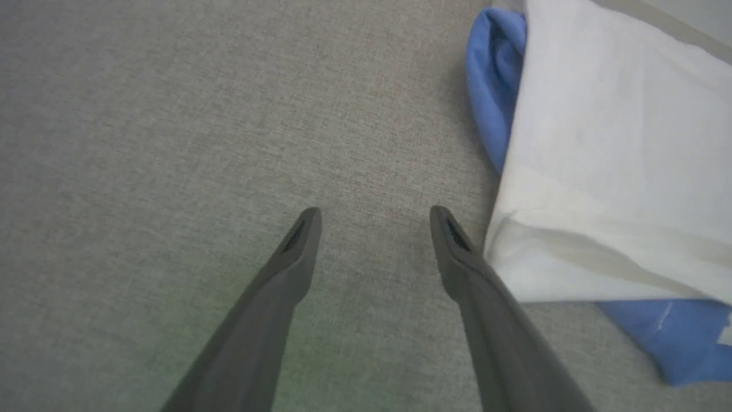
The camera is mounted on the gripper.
[INFO] distance camera to point column 453, row 321: 11.4 centimeters
[INFO] point column 182, row 357 depth value: 9.4 centimeters
[INFO] range to point column 219, row 55: 14.1 centimeters
[INFO] measured depth of point column 445, row 58: 16.5 centimeters
[INFO] point column 619, row 288 observed depth: 12.2 centimeters
[INFO] estimated depth of point column 528, row 172: 13.1 centimeters
